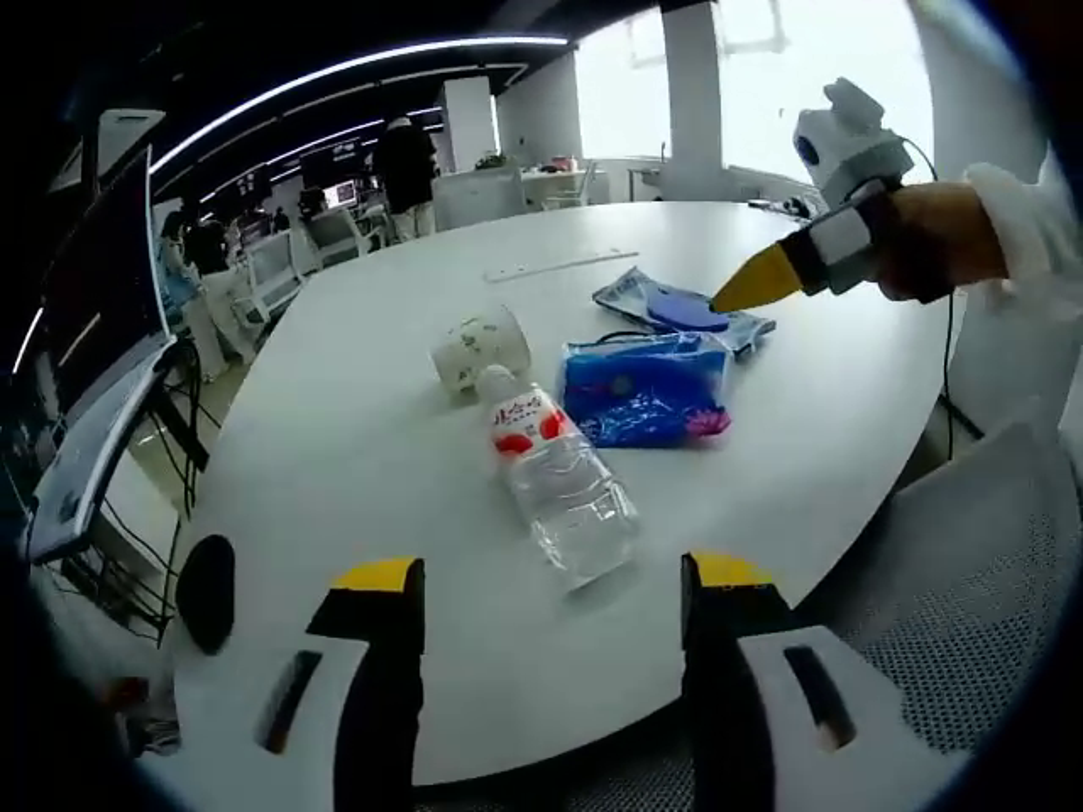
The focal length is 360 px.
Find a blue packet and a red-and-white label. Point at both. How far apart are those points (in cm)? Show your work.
Blue packet: pixel (640, 389), depth ≈ 27.5 cm
Red-and-white label: pixel (528, 422), depth ≈ 21.2 cm
Difference across the image ≈ 8.6 cm
Depth difference = 27.5 - 21.2 = 6.3 cm
Total distance = √(difference across the image² + depth difference²) = √(8.6² + 6.3²) = 10.7 cm
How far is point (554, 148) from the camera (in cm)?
440.8
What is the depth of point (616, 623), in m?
0.164
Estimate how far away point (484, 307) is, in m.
0.486
